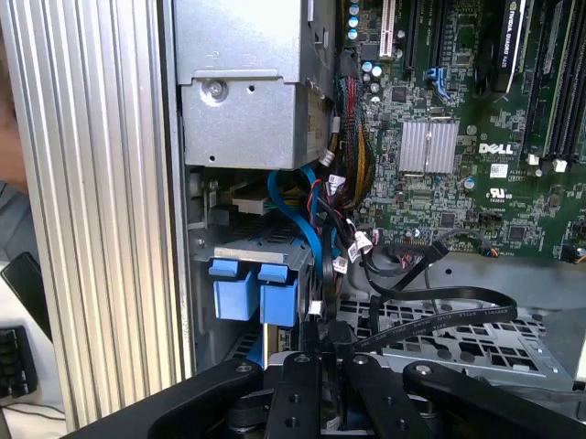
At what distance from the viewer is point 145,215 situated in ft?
1.332

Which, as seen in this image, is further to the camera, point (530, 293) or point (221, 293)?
point (530, 293)

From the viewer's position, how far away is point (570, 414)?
257mm

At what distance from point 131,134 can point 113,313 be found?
0.224m

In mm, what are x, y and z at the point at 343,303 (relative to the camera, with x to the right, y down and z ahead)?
(50, 79, 359)

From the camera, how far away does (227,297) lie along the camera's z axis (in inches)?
8.95

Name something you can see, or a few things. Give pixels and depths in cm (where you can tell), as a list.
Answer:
- disk (255, 291): 23.4 cm
- black cable connector (313, 322)

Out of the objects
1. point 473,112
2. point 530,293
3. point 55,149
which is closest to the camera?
point 473,112

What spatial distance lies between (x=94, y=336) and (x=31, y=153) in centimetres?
23.6

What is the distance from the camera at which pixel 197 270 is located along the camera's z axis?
23.5 centimetres

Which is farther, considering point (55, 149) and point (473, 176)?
point (55, 149)

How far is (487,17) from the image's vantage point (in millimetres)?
275

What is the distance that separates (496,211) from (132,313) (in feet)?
1.350

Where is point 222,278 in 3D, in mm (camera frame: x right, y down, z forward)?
(-44, 34, 226)

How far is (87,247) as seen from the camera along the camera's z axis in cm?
43.0

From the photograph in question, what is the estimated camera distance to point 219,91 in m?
0.189

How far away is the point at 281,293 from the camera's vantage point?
0.219m

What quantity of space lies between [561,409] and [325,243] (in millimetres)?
207
